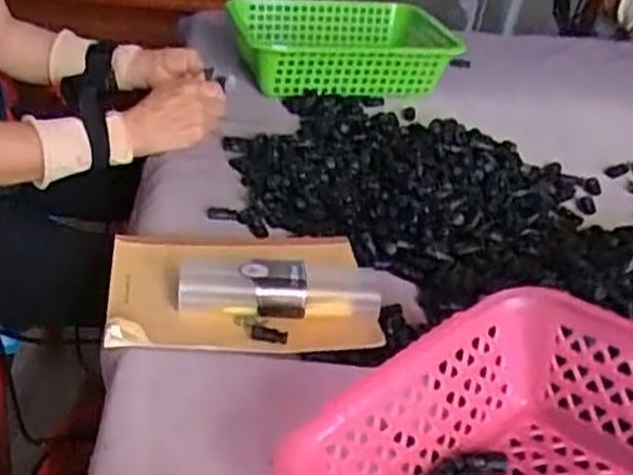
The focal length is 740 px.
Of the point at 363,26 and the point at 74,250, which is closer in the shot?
the point at 74,250

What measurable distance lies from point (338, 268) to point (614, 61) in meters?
0.798

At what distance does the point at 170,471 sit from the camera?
17.00 inches

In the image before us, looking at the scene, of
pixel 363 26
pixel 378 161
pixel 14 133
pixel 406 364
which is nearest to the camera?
pixel 406 364

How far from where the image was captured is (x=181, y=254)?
637 mm

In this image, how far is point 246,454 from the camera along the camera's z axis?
0.443m

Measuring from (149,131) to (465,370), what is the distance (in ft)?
1.560

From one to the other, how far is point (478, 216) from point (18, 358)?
20.62 inches

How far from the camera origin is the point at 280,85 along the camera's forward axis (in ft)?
3.137

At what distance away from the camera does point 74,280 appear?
79.4cm

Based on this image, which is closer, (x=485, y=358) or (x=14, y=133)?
(x=485, y=358)

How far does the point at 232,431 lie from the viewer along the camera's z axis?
454 mm

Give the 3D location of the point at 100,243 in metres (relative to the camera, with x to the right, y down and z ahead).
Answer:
(-0.237, 0.006, 0.789)

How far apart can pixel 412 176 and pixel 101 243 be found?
33.7 cm

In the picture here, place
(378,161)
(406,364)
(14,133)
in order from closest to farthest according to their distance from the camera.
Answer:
1. (406,364)
2. (14,133)
3. (378,161)

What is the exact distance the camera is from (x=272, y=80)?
0.941 m

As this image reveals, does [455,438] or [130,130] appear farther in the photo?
[130,130]

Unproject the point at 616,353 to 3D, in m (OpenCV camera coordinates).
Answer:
(0.168, 0.066, 0.447)

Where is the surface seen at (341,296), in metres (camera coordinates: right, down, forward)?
(0.017, 0.045, 0.573)

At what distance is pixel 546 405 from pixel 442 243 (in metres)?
0.225

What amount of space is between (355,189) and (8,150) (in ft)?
1.091

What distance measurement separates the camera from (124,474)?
1.405ft

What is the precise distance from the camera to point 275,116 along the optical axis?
2.937 feet
